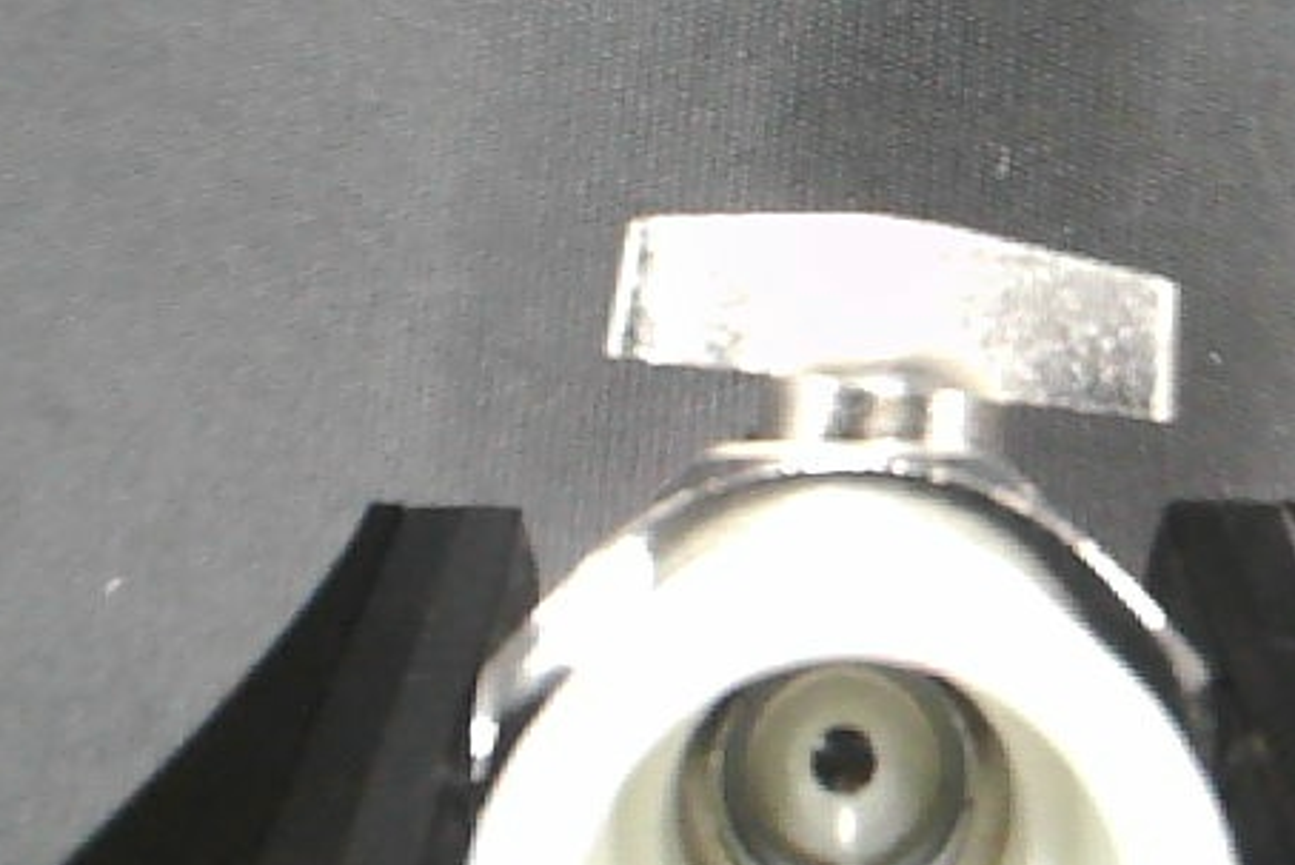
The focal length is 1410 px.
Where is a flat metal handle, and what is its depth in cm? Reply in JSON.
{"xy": [891, 324], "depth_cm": 11.5}
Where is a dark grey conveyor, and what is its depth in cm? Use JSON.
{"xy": [357, 15], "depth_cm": 23.1}
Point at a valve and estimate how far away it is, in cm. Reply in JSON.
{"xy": [874, 572], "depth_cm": 9.2}
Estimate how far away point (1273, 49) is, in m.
0.23
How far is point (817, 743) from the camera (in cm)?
11.5
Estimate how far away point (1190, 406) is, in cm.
22.7
